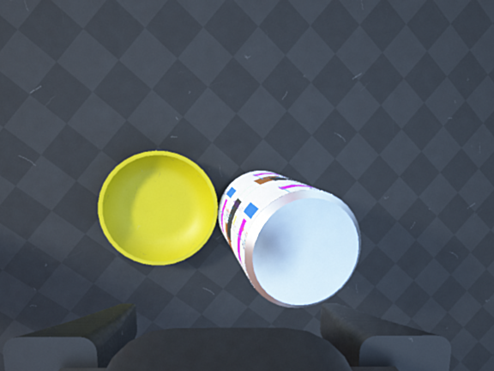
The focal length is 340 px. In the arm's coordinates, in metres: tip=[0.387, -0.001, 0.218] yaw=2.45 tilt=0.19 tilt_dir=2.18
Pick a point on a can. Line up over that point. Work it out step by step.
Can: at (290, 238)
Where the gripper would land: (202, 242)
Gap right in the picture ≈ 0.041 m
Gap up in the picture ≈ 0.029 m
Picture right, in the arm's axes = (cos(yaw), sin(yaw)) = (cos(2.45), sin(2.45)) = (-0.770, 0.638)
Picture up, in the arm's axes = (-sin(yaw), cos(yaw)) = (-0.638, -0.770)
Move = gap right · picture right + gap up · picture up = 0.041 · (-0.770, 0.638) + 0.029 · (-0.638, -0.770) = (-0.050, 0.004) m
Target = tip + move = (0.387, -0.001) + (-0.050, 0.004) = (0.337, 0.003) m
Length of the move = √((-0.050)² + 0.004²) = 0.050 m
Lined up already (within 0.02 m)? 0.050 ≥ 0.02, so no
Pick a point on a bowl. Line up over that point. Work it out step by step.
Bowl: at (158, 208)
Where the gripper would land: (202, 242)
Gap right in the picture ≈ -0.036 m
Gap up in the picture ≈ 0.028 m
Picture right, in the arm's axes = (cos(yaw), sin(yaw)) = (cos(2.45), sin(2.45)) = (-0.770, 0.638)
Picture up, in the arm's axes = (-sin(yaw), cos(yaw)) = (-0.638, -0.770)
Move = gap right · picture right + gap up · picture up = -0.036 · (-0.770, 0.638) + 0.028 · (-0.638, -0.770) = (0.010, -0.045) m
Target = tip + move = (0.387, -0.001) + (0.010, -0.045) = (0.397, -0.046) m
Length of the move = √(0.010² + (-0.045)²) = 0.046 m
Lined up already (within 0.02 m)? 0.046 ≥ 0.02, so no
